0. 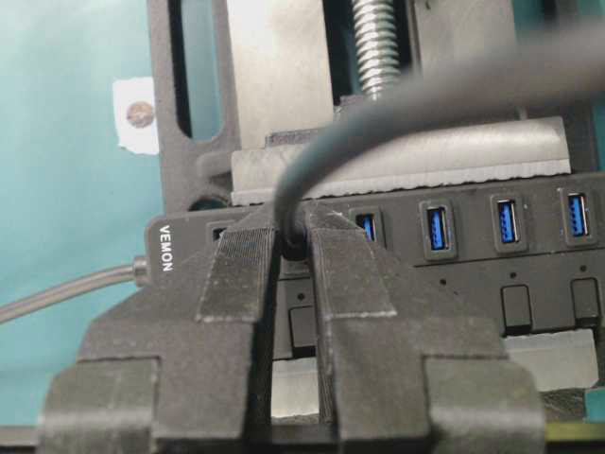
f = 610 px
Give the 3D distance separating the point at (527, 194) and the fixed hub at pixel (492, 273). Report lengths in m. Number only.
0.026
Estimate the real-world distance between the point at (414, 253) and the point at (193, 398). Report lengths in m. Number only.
0.113
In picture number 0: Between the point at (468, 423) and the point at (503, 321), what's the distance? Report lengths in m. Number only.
0.110
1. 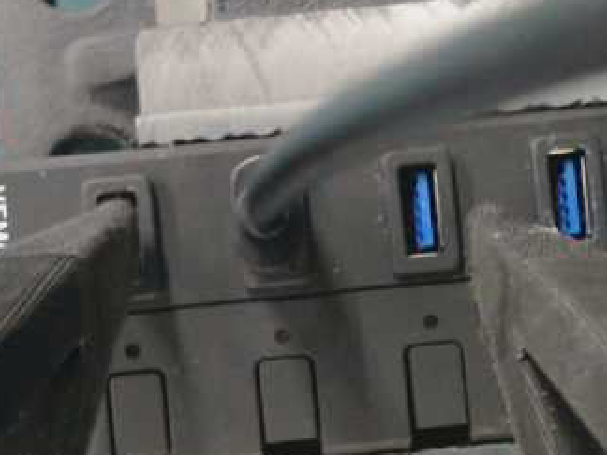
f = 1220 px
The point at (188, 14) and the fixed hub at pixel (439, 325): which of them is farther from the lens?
point at (188, 14)
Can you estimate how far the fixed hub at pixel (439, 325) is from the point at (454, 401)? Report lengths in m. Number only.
0.011
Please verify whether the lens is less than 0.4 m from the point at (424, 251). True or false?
True.
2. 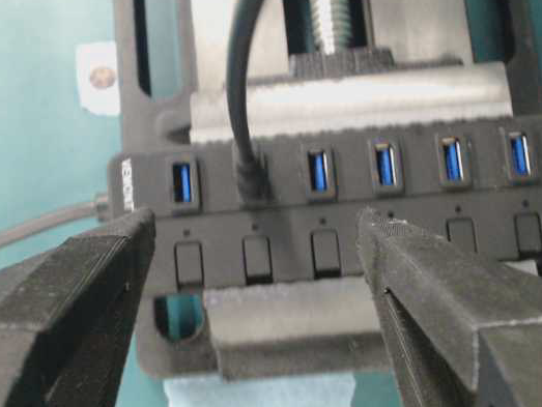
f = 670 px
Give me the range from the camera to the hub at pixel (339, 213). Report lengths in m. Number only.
0.205
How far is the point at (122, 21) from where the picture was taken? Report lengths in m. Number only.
0.267
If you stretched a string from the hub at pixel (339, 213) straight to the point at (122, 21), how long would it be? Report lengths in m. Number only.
0.125
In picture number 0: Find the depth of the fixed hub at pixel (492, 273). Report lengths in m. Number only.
0.179
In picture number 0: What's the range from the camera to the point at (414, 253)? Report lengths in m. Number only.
0.179
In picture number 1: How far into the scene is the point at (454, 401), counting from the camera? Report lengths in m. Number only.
0.168
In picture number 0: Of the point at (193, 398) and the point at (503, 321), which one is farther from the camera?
point at (503, 321)
